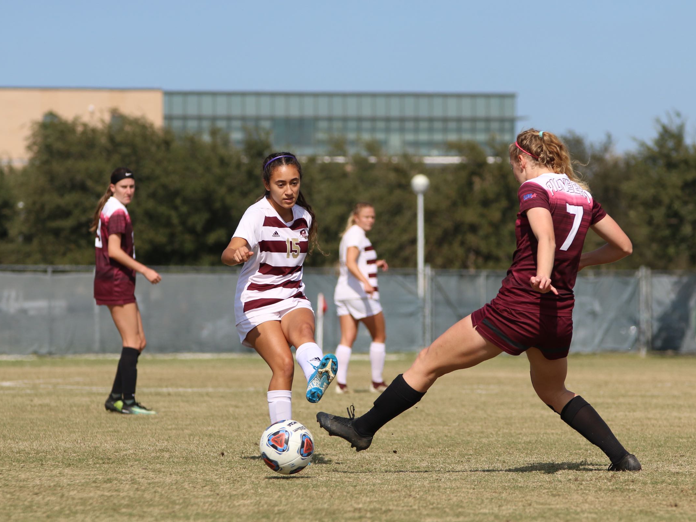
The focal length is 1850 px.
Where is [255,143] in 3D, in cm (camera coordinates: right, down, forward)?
(-393, -499, 7838)

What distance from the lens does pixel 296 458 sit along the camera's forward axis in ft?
32.0

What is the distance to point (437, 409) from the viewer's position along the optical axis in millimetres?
18076

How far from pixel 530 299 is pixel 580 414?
1140 millimetres

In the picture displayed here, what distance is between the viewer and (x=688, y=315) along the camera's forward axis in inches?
1767

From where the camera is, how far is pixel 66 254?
7265 centimetres

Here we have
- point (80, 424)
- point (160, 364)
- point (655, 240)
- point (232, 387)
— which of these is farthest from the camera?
point (655, 240)

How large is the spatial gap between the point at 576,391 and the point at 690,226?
1044 inches

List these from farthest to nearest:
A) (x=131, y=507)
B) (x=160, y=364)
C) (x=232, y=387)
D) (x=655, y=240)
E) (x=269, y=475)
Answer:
1. (x=655, y=240)
2. (x=160, y=364)
3. (x=232, y=387)
4. (x=269, y=475)
5. (x=131, y=507)

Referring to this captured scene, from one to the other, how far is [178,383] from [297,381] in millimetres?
1921

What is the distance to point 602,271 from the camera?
45049 mm

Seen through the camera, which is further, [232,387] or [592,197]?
[232,387]

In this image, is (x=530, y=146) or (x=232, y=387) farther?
(x=232, y=387)

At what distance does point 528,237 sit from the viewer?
9.80m

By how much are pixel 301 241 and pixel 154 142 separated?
65633mm

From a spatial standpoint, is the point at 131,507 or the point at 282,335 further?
the point at 282,335

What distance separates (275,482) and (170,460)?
166 cm

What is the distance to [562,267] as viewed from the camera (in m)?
9.79

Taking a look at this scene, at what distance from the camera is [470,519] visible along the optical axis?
7.62 m

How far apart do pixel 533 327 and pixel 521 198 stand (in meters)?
0.71

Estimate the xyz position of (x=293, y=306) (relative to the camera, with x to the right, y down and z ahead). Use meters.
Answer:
(-0.33, 0.28, 11.15)

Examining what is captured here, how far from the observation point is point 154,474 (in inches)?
393

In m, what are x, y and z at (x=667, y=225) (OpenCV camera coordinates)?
(8.66, -0.96, 50.04)
